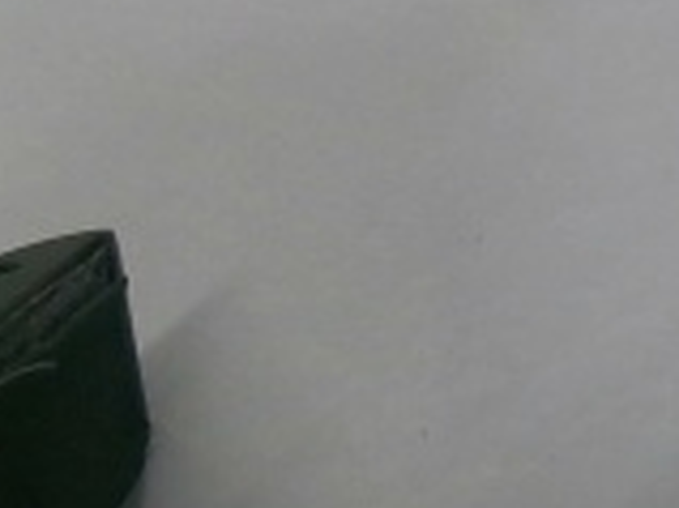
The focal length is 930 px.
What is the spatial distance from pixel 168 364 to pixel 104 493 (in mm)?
21

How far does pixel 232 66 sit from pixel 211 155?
0.041ft

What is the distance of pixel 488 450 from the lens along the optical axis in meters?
0.093

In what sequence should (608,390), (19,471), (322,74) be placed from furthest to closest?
(322,74) > (608,390) > (19,471)

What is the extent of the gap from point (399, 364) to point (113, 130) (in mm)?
46

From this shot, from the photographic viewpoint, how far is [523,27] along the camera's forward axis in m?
0.115

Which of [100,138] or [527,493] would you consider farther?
[100,138]

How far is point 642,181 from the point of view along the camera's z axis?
10.3 cm

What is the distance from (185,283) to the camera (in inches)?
4.24

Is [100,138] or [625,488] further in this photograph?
[100,138]

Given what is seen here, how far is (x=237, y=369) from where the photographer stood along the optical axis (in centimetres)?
10.2

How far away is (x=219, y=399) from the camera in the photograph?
10.1cm

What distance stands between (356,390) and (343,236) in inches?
0.71

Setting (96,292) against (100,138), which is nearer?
(96,292)

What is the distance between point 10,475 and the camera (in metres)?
0.072

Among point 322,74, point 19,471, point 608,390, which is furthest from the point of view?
point 322,74

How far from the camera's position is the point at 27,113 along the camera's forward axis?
121 mm

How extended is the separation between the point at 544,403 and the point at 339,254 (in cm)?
2.8

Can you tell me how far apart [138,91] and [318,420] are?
0.156 ft

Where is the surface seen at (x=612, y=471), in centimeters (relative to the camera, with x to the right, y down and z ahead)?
(2.7, 2.2, 9.0)

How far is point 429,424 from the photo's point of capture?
96 millimetres

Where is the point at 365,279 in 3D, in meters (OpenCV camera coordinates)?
(0.003, 0.003, 0.104)

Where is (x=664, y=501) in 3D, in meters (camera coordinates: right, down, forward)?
(0.032, 0.025, 0.088)
